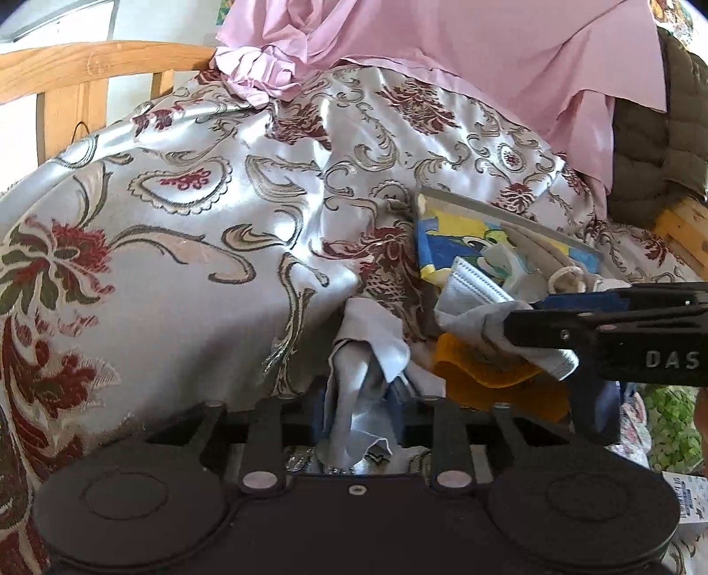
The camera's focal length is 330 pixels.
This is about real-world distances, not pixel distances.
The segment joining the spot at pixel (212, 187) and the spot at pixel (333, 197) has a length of 20 centimetres.
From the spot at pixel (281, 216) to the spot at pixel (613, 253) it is 67 centimetres.
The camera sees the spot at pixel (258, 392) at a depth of 13 centimetres.
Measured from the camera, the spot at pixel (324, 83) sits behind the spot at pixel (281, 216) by 29 centimetres.
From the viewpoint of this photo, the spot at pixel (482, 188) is 49 centimetres away.
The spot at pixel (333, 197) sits 37 centimetres from the camera.
